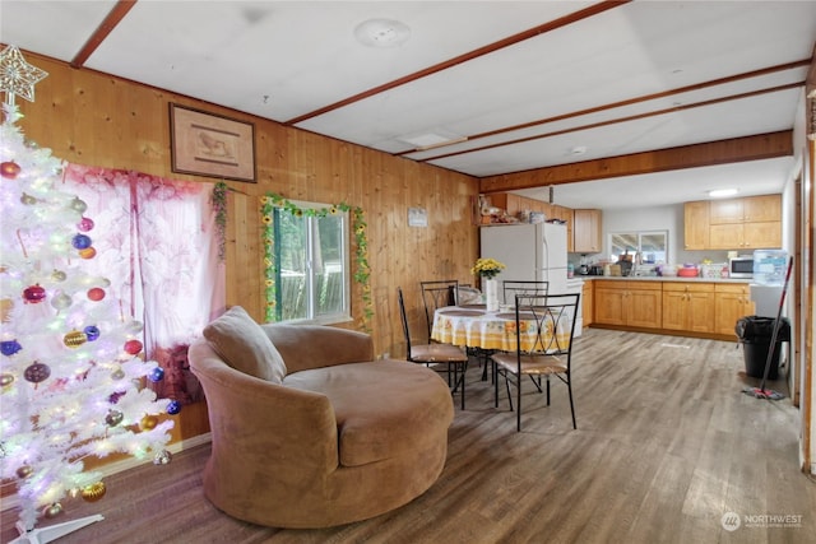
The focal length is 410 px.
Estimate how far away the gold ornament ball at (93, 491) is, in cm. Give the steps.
Endpoints: (81, 496), (106, 487)
Real size ~ 12.2 cm
Size in pixels = sqrt((106 - 81)**2 + (496 - 487)**2) = 27 px
Distance = focal length * real size / size in pixels = 410 * 12.2 / 27 = 185.3 cm
